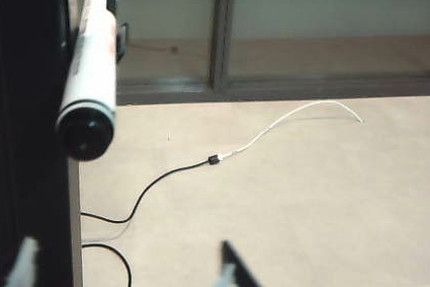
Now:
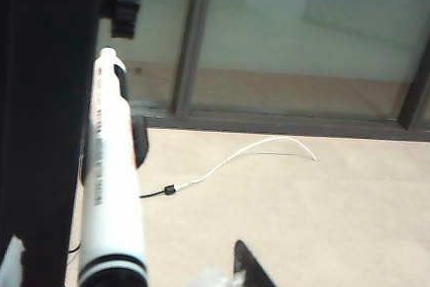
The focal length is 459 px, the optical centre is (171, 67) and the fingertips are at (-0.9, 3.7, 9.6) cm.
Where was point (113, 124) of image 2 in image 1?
[97, 27]
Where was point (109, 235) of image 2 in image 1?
[83, 90]
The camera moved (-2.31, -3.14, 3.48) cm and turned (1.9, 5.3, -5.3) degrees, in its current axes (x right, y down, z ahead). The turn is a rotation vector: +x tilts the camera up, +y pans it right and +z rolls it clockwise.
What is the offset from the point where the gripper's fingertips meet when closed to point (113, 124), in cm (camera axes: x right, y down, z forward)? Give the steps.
Same point in image 1: (97, 27)
Lens distortion: small
Without the rotation = (97, 27) rotated by (-1.9, -5.3, 5.3) degrees = (56, 33)
Parallax in y = 33 − 124 = -91 px
Pixels from centre = 33 − 67 = -34 px
Depth = (focal length × move down − pixels from centre × move ahead) / parallax = (459 × (-3.14) − (-34) × 3.48) / (-91) = (-1441.26 − (-118.32)) / (-91) = -1322.94 / (-91) = 14.5 cm
Right of the camera = (x − centre x) × depth / focal length = (113 − 171) × 14.5 / 459 = -1.8 cm
Down from the camera = (y − centre y) × depth / focal length = (124 − 67) × 14.5 / 459 = 1.8 cm
Offset = (right, down, depth) − fingertips = (-1.8, 1.8, 14.5) − (-0.9, 3.7, 9.6) = (-0.9, -1.9, 4.9) cm
Between the fingers? no
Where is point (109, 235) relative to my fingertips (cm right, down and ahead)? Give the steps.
Same point in image 1: (83, 90)
Lens distortion: small
Without the rotation = (83, 90) rotated by (-1.9, -5.3, 5.3) degrees = (35, 96)
Parallax in y = 96 − 235 = -139 px
Pixels from centre = 96 − 67 = 29 px
Depth = (focal length × move down − pixels from centre × move ahead) / parallax = (459 × (-3.14) − 29 × 3.48) / (-139) = (-1441.26 − 100.92) / (-139) = -1542.18 / (-139) = 11.1 cm
Right of the camera = (x − centre x) × depth / focal length = (109 − 171) × 11.1 / 459 = -1.5 cm
Down from the camera = (y − centre y) × depth / focal length = (235 − 67) × 11.1 / 459 = 4.1 cm
Offset = (right, down, depth) − fingertips = (-1.5, 4.1, 11.1) − (-0.9, 3.7, 9.6) = (-0.6, 0.4, 1.5) cm
Between the fingers? maybe
